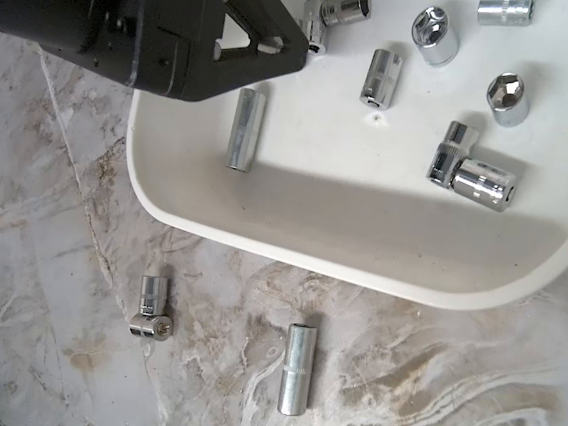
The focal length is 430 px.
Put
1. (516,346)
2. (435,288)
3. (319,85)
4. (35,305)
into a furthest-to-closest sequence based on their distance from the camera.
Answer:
(35,305), (319,85), (516,346), (435,288)

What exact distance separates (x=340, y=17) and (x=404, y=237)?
0.13 meters

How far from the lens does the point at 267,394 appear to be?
0.27 meters

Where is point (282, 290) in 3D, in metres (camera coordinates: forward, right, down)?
(0.273, 0.001, 0.046)

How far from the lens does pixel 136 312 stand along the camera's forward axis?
1.152 ft

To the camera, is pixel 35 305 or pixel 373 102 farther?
pixel 35 305

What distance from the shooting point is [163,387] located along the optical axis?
12.62 inches

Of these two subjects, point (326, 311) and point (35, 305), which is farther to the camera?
point (35, 305)

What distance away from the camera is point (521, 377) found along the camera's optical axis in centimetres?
18.3

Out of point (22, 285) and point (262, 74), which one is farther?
point (22, 285)

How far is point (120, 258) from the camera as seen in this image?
37.1 centimetres

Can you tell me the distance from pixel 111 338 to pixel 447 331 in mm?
271

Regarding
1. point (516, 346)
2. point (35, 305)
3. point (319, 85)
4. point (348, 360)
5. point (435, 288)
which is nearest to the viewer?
point (435, 288)

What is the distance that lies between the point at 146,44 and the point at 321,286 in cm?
15.3

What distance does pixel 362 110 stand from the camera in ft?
0.85

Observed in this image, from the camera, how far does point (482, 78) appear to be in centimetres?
21.9

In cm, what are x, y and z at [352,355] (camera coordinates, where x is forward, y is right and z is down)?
(23.7, 4.0, 7.6)

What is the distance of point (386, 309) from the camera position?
0.23 metres

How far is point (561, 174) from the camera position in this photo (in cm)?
18.8

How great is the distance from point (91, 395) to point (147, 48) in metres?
0.31

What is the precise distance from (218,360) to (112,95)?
239mm

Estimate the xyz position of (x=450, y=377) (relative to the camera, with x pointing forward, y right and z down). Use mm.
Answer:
(202, 85, 78)

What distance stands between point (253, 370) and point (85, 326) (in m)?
0.18
